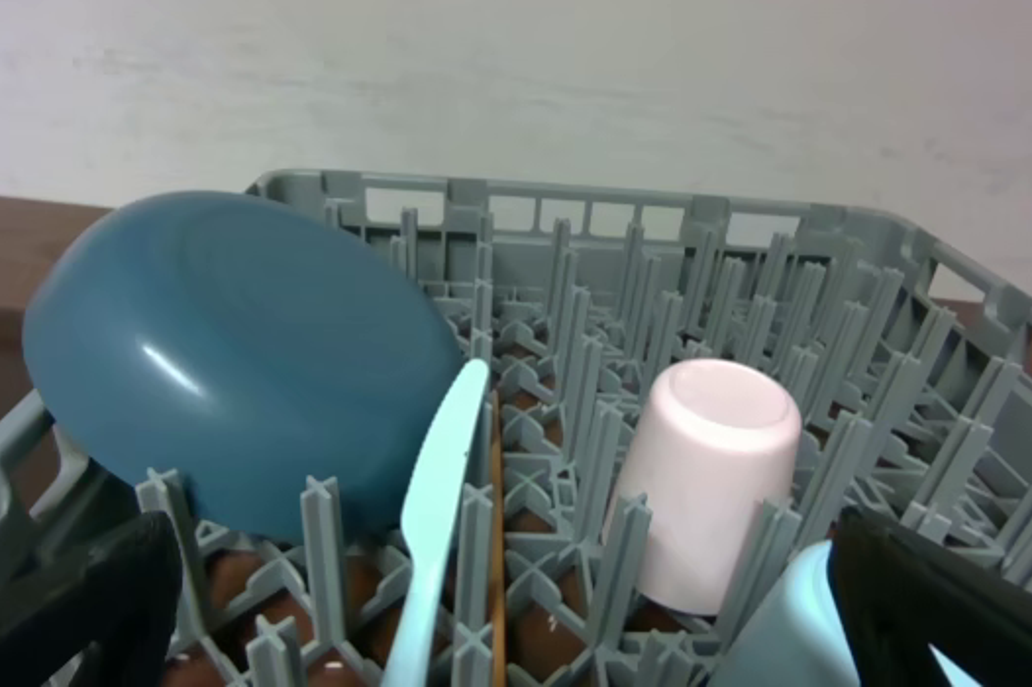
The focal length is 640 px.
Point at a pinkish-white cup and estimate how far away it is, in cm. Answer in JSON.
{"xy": [711, 460], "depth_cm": 23.0}
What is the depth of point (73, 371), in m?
0.221
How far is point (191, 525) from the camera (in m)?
0.222
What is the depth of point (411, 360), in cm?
28.7
